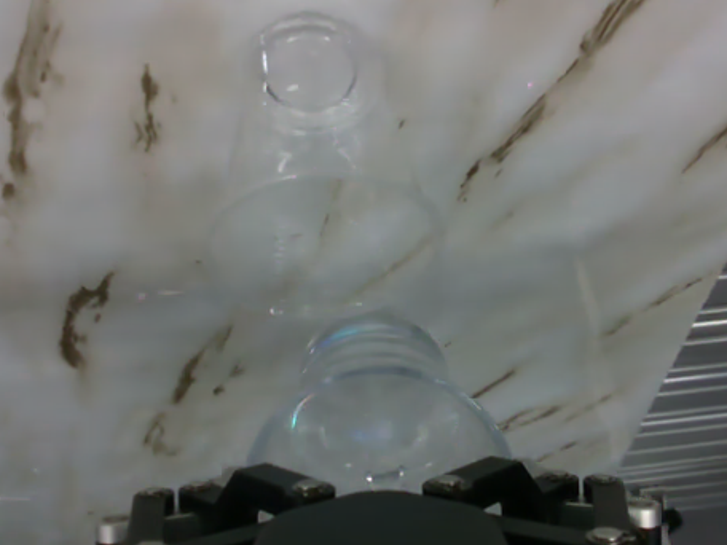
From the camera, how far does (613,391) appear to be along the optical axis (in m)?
0.541

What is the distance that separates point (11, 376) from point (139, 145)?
0.709 feet

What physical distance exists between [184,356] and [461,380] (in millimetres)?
189

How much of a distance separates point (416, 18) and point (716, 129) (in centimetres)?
15.6

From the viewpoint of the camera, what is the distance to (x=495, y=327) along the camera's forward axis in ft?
1.469

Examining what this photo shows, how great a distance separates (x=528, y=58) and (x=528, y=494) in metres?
0.180

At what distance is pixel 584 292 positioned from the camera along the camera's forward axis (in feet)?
1.391

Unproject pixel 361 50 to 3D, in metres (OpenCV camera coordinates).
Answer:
(-0.001, -0.084, 0.274)

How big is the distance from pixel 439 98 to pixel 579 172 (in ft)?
0.287

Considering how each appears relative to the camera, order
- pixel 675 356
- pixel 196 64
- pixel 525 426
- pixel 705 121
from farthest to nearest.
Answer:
pixel 525 426 > pixel 675 356 > pixel 705 121 > pixel 196 64

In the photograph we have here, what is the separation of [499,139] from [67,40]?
17.7 centimetres

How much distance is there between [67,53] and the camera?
0.266m

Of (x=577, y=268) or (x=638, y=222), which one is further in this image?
(x=577, y=268)

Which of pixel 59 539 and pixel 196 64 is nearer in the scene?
pixel 196 64

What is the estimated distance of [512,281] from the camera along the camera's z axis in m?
0.408

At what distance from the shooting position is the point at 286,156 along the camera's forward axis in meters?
0.315

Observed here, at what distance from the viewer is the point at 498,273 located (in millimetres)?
401

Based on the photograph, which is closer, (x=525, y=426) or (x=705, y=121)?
(x=705, y=121)

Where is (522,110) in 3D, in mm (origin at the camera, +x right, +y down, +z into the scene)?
(68, -69, 306)

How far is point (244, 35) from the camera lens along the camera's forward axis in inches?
10.44

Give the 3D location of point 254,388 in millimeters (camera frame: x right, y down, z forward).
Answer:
(-73, 77, 484)

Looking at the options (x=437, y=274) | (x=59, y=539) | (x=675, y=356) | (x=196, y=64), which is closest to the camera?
(x=196, y=64)

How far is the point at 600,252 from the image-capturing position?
394 mm
